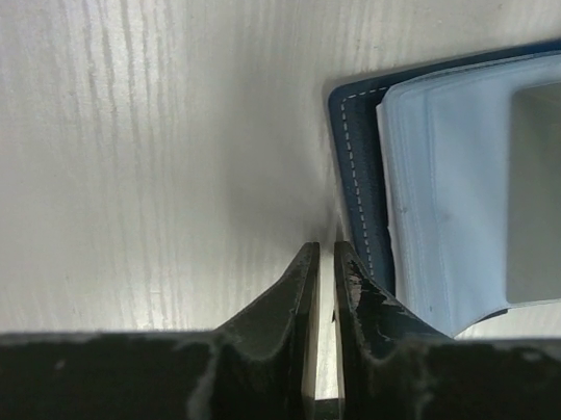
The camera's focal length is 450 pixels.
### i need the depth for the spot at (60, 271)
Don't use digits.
fifteen centimetres

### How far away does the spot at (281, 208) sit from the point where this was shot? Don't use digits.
fourteen centimetres

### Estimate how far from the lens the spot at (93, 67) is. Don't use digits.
twelve centimetres

